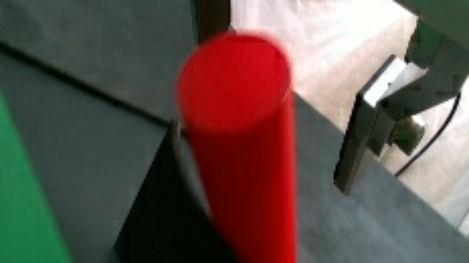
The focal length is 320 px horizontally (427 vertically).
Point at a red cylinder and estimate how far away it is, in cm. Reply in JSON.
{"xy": [235, 92], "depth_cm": 12.7}
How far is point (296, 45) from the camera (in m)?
0.71
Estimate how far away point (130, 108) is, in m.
0.41
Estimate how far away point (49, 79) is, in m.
0.33
